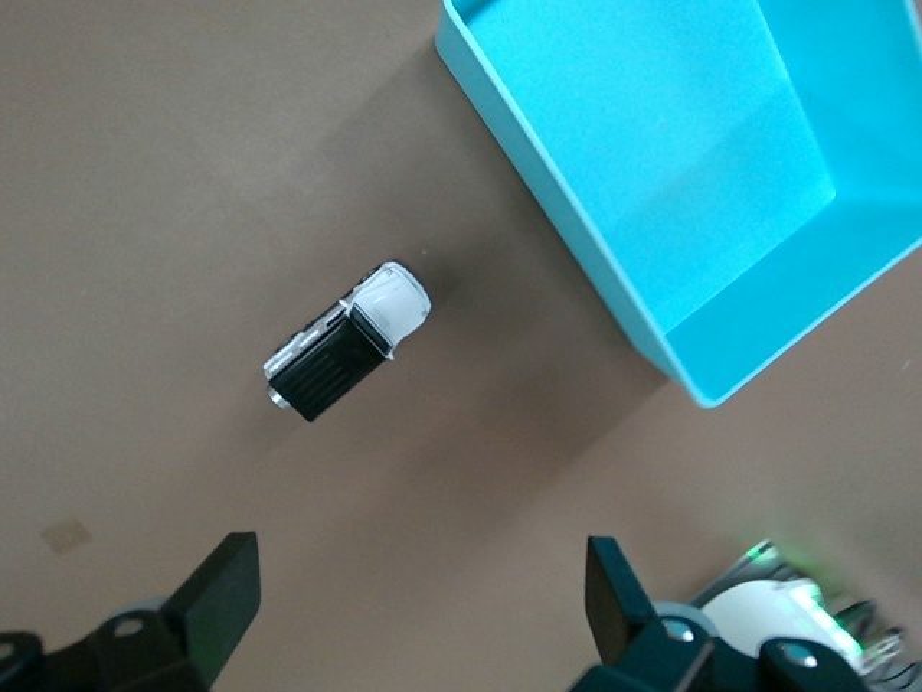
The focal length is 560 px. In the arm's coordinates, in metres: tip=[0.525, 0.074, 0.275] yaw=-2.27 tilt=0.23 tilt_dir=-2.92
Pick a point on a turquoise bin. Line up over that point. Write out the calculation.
Turquoise bin: at (718, 152)
Spot straight below the gripper: (383, 351)
Error right in the picture: about 0.275 m
Error up in the picture: about 0.138 m
Picture right, in the arm's axes = (cos(yaw), sin(yaw)) = (cos(-2.27), sin(-2.27)) = (-0.644, -0.765)
Picture up, in the arm's axes = (-sin(yaw), cos(yaw)) = (0.765, -0.644)
Move = error right * picture right + error up * picture up = 0.275 * (-0.644, -0.765) + 0.138 * (0.765, -0.644) = (-0.072, -0.299) m
Target = tip + move = (0.525, 0.074) + (-0.072, -0.299) = (0.453, -0.225) m
Distance to move = sqrt((-0.072)^2 + (-0.299)^2) = 0.308 m
Lined up before moving (within 0.02 m)? 0.308 >= 0.02, so no
